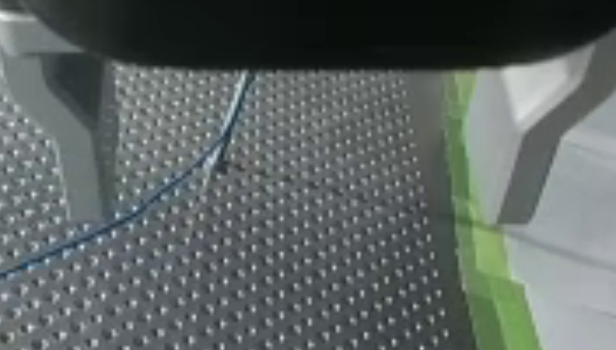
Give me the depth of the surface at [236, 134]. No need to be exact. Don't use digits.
thirty-four inches
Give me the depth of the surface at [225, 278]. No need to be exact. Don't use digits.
twenty-eight inches
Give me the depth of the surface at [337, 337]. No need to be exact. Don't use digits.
twenty-eight inches
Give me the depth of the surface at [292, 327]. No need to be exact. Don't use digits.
twenty-eight inches
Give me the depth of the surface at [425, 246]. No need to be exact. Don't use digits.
thirty-two inches
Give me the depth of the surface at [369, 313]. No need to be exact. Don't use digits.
twenty-nine inches
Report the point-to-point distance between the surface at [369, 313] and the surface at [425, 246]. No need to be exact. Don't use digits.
four inches
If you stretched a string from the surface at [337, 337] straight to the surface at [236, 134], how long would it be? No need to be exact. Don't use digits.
eight inches
